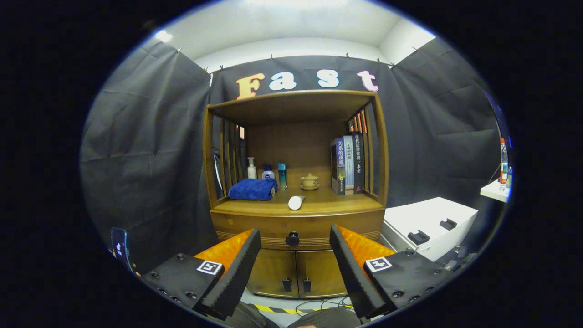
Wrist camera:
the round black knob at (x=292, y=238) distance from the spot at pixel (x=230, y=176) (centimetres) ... 39.5
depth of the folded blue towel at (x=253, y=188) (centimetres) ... 56.0
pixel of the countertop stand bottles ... (x=252, y=169)
